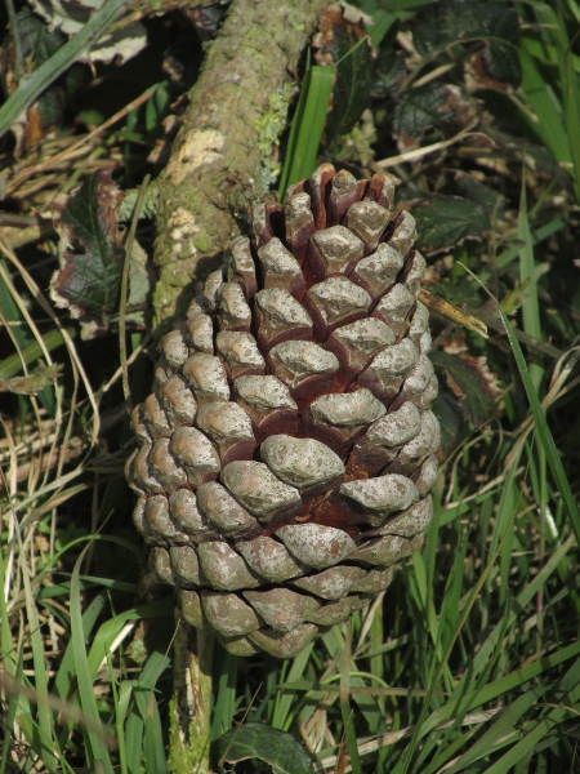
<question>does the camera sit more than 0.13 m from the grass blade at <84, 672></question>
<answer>yes</answer>
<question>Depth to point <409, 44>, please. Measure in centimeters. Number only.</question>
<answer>35.1</answer>
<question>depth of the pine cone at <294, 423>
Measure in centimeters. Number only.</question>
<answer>24.7</answer>
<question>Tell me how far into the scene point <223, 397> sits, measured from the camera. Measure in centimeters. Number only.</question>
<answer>24.8</answer>
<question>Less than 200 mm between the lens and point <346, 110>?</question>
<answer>no</answer>
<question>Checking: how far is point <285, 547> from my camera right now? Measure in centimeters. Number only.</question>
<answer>24.6</answer>
